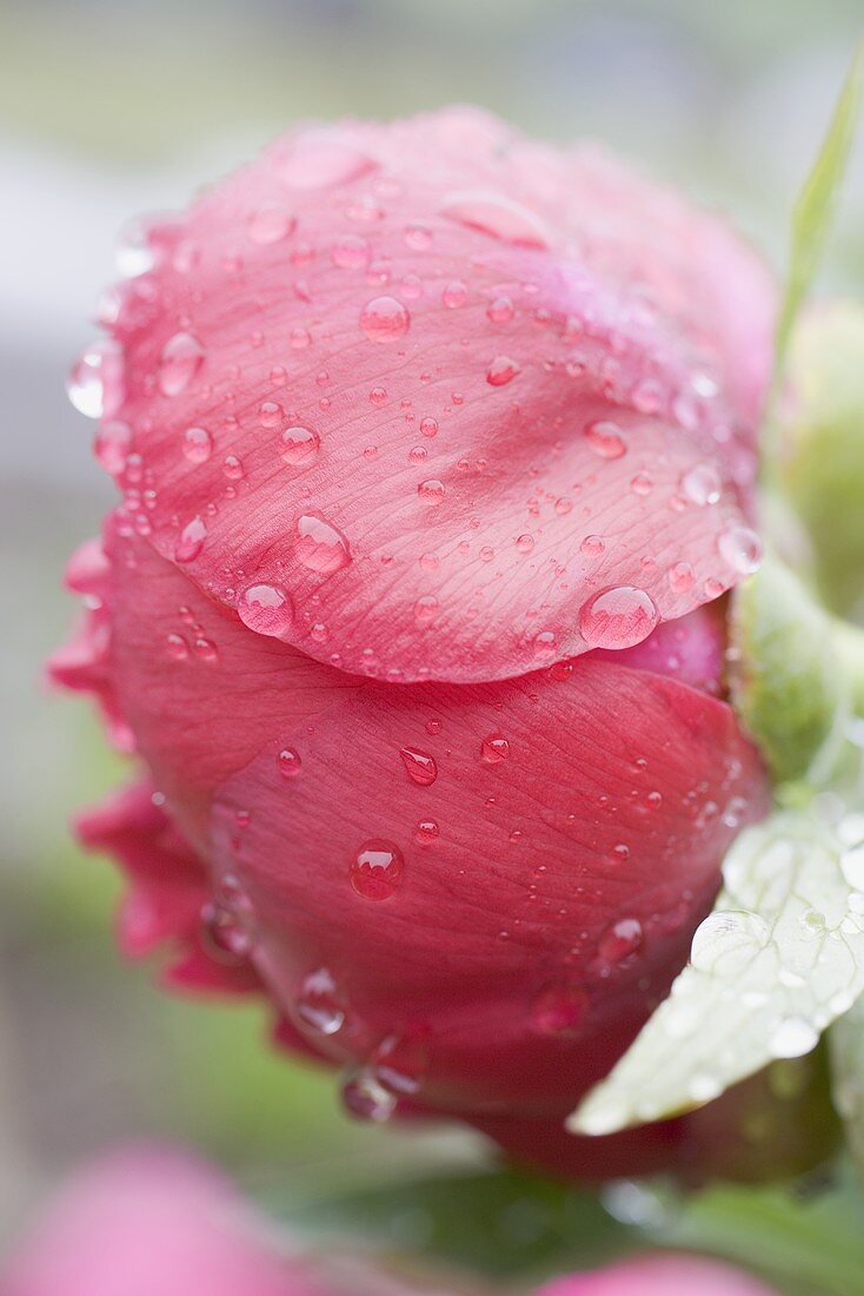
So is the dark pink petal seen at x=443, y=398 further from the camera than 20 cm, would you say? no
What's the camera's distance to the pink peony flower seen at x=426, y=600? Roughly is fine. 13 cm
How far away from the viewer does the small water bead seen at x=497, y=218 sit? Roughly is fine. 14 cm
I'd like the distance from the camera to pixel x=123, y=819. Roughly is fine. 16 cm
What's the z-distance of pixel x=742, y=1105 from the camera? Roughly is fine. 15 cm
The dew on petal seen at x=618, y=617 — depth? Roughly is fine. 13 cm
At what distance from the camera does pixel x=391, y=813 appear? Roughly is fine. 13 cm
